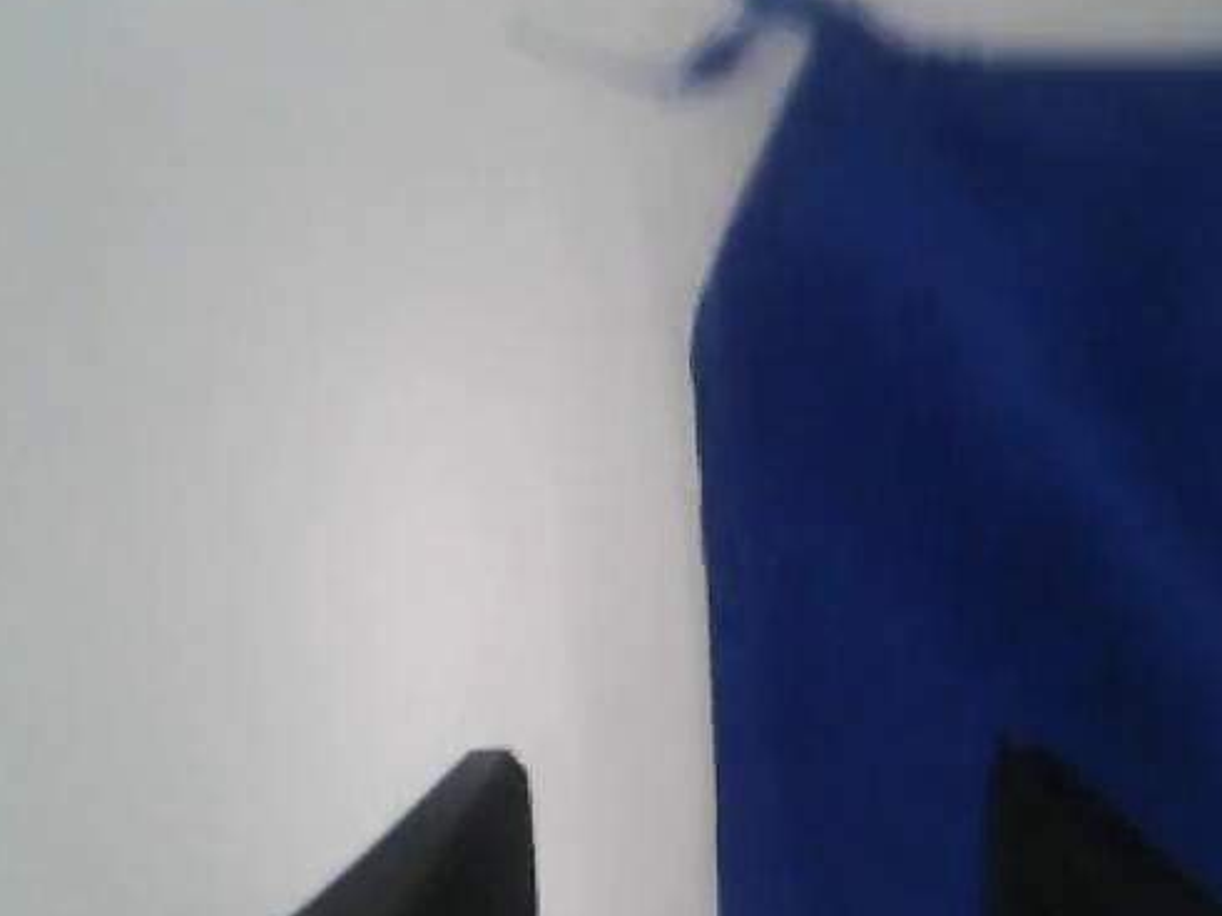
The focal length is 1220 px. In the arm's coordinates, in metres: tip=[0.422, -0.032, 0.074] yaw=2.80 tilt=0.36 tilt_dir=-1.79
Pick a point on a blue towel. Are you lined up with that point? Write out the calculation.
Blue towel: at (1118, 384)
Where the gripper would land: (771, 722)
Gap right in the picture ~ 0.050 m
Gap up in the picture ~ 0.050 m
Picture right, in the arm's axes = (cos(yaw), sin(yaw)) = (cos(2.80), sin(2.80)) = (-0.942, 0.335)
Picture up, in the arm's axes = (-sin(yaw), cos(yaw)) = (-0.335, -0.942)
Move = gap right * picture right + gap up * picture up = 0.050 * (-0.942, 0.335) + 0.050 * (-0.335, -0.942) = (-0.064, -0.030) m
New position = tip + move = (0.422, -0.032) + (-0.064, -0.030) = (0.358, -0.062) m
Distance to move = sqrt((-0.064)**2 + (-0.030)**2) = 0.071 m
Lined up (within 0.02 m)? 0.071 >= 0.02, so no
